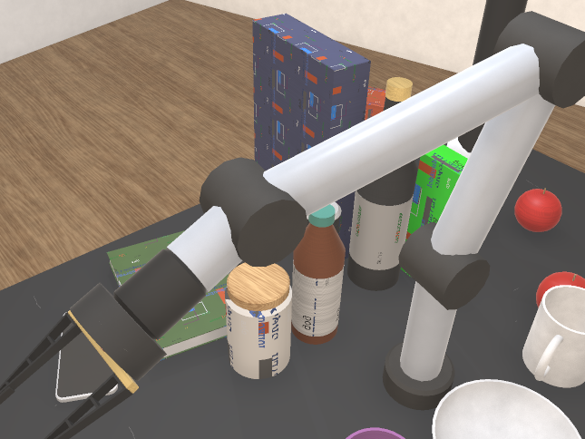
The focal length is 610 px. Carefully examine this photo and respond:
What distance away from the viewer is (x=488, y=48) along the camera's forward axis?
2.657 ft

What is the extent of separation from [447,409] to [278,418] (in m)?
0.191

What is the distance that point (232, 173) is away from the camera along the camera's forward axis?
1.593 ft

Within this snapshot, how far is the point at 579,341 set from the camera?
694 millimetres

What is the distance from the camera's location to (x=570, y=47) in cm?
48.7

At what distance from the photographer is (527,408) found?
69.7cm

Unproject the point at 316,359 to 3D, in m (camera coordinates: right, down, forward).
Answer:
(0.030, 0.176, 0.770)

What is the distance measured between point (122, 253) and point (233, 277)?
0.867ft

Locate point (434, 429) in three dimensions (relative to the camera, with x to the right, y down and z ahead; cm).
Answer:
(15.2, 22.4, 65.5)

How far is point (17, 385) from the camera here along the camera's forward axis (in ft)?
1.512

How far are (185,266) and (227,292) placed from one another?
24.7 cm

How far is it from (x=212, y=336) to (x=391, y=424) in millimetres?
247

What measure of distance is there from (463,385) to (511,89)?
0.357 m

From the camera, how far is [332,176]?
18.96 inches

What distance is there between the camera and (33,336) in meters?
0.789

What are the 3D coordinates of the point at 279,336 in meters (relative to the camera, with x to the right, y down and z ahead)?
(-0.015, 0.133, 0.705)

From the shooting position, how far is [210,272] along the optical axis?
1.518 feet

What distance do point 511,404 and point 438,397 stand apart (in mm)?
86
